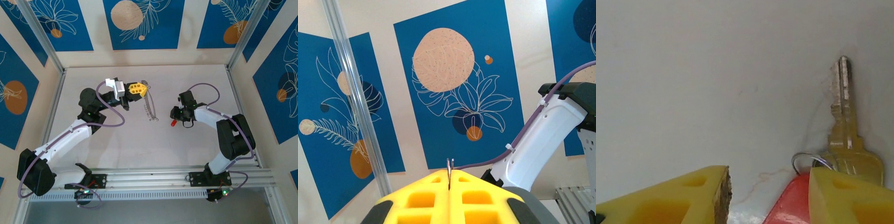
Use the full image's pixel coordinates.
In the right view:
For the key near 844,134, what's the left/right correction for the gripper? right by 2.7 centimeters
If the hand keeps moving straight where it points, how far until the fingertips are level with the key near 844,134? 2.3 centimeters
